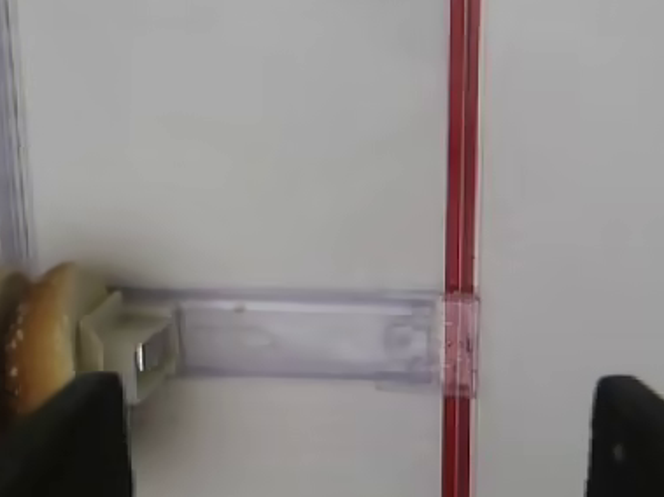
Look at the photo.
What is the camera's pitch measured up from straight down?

16 deg.

